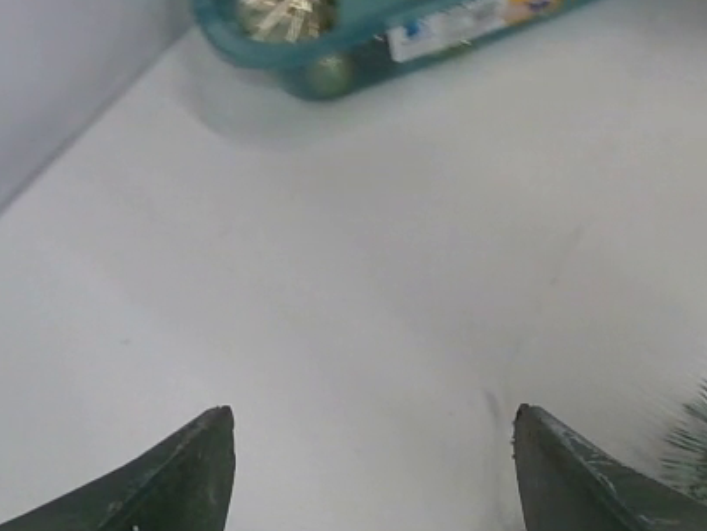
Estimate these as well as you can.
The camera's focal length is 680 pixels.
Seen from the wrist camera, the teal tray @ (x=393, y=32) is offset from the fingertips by 1cm right.
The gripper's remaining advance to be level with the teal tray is 37cm.
